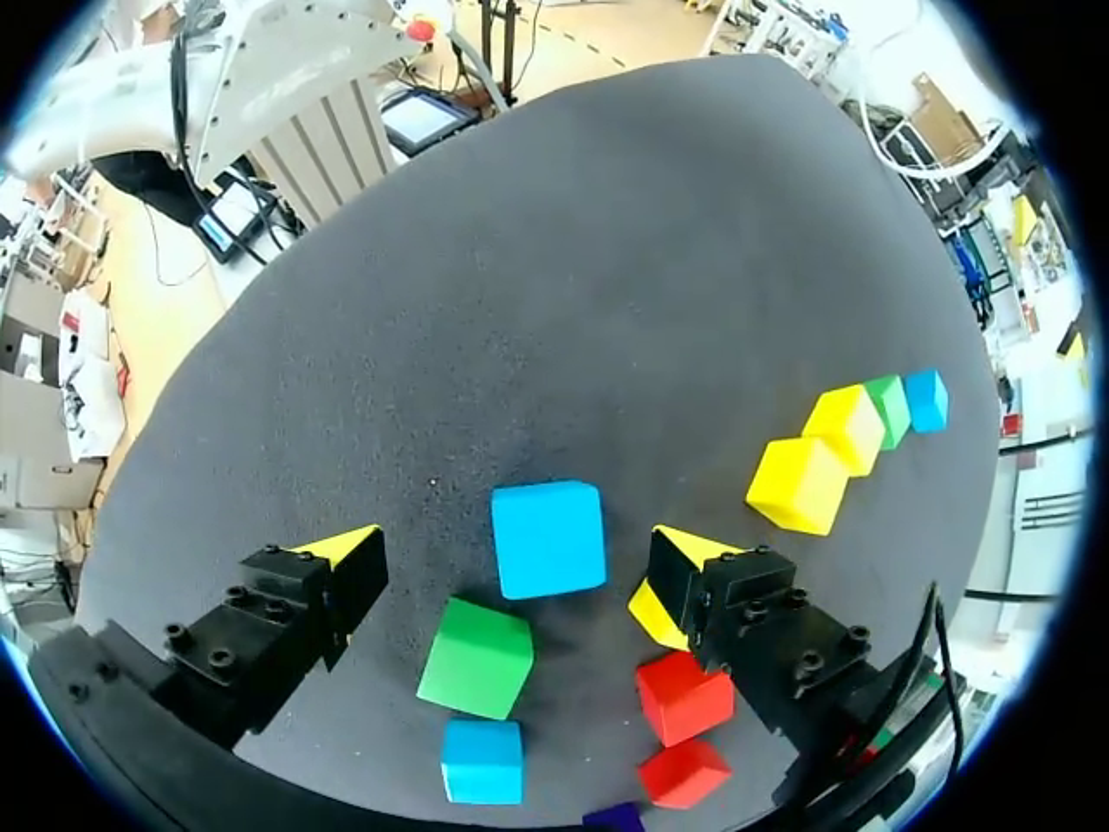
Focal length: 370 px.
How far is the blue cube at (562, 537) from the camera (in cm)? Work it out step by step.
Real span ≈ 2.9 cm
Endpoints: (494, 545), (603, 533)
Span in the image = √((603 − 494)² + (545 − 533)²) = 110 px
Distance = focal length × real span / span in the image = 370 × 2.9 / 110 = 9.8 cm
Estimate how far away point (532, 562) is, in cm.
9.2
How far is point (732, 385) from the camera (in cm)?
13.7
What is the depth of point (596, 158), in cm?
15.1
